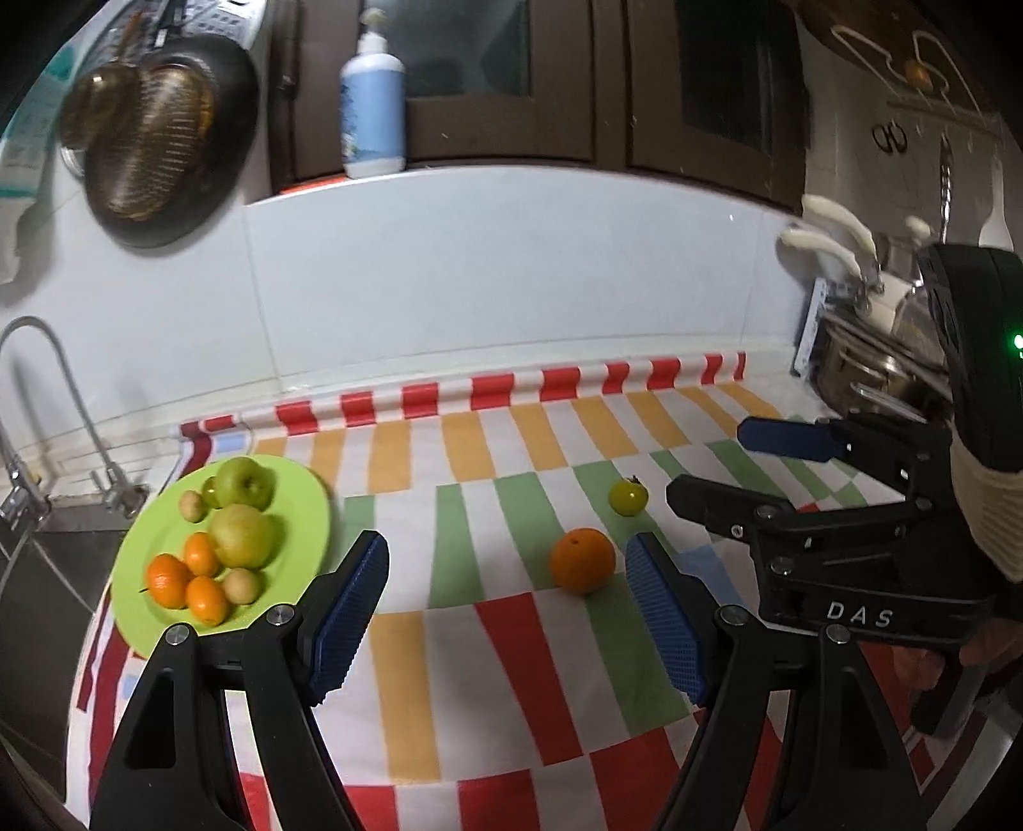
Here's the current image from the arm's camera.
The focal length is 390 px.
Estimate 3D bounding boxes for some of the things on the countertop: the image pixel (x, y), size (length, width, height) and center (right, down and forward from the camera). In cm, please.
1. orange fruit: [584, 560]; [3.6, 3.3, 3.3]; [4.4, 9.5, 22.8] cm

